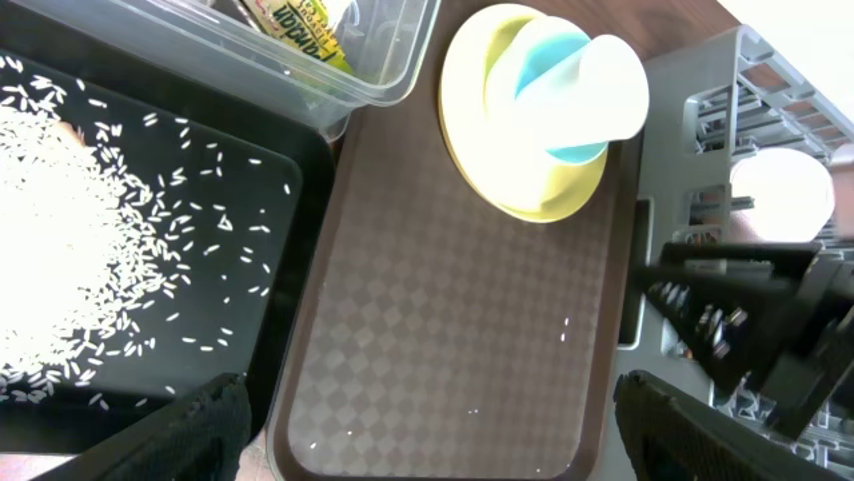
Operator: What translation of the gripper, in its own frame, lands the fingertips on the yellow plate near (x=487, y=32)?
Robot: right: 4.7 cm / up: 7.0 cm / forward: 32.7 cm
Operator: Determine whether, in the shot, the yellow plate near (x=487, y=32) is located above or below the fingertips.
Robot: above
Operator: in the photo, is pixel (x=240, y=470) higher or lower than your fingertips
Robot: lower
